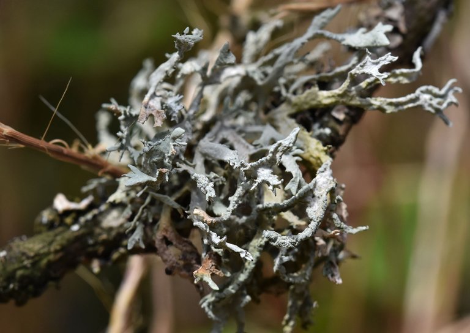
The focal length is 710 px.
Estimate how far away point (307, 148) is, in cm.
10.7
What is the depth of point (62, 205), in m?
0.117
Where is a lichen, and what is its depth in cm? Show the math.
Position in the image: (251, 158)
Opposite edges: (167, 261), (380, 24)
Apparent size = √((380 - 167)² + (261 - 24)²) = 319 px
Real size ≈ 4.8 cm
Distance = focal length · real size / apparent size = 710 · 4.8 / 319 = 10.7 cm
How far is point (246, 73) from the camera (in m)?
0.118
